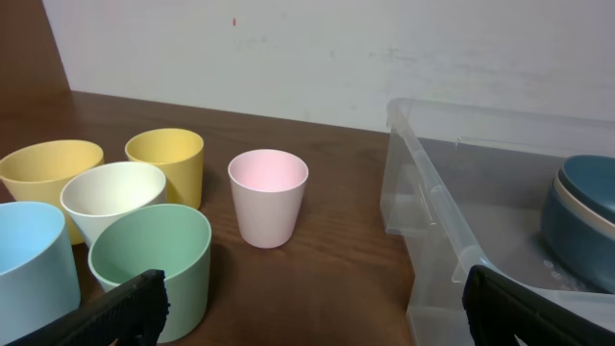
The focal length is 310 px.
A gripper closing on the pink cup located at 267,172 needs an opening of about 67 mm.
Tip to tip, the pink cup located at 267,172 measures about 103 mm.
